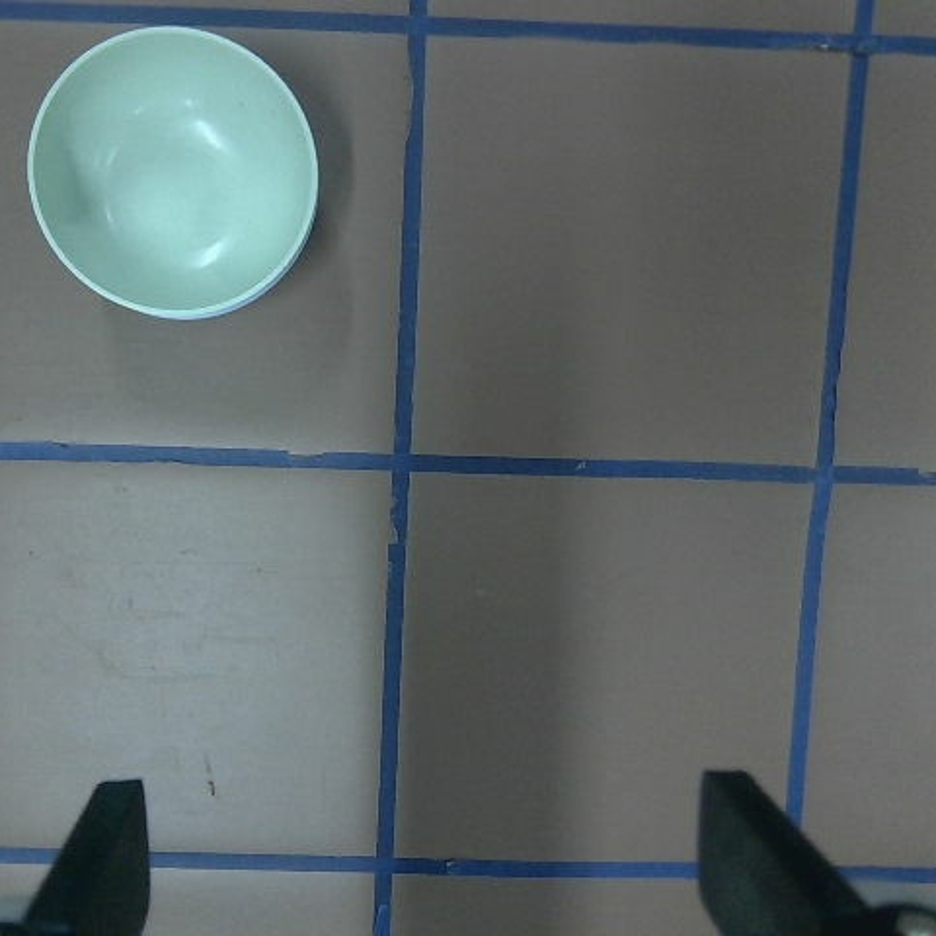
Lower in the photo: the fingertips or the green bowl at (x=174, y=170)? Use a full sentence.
The fingertips are lower in the photo.
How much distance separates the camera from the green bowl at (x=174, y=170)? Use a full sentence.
Looking through the camera, the green bowl is about 48.9 cm away.
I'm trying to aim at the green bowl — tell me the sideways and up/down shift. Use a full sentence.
Before approaching the green bowl, the arm must first move 10.8 cm to the left and 18.2 cm up.
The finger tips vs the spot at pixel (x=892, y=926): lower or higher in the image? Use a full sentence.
In the image, the finger tips appear higher than the spot at pixel (x=892, y=926).
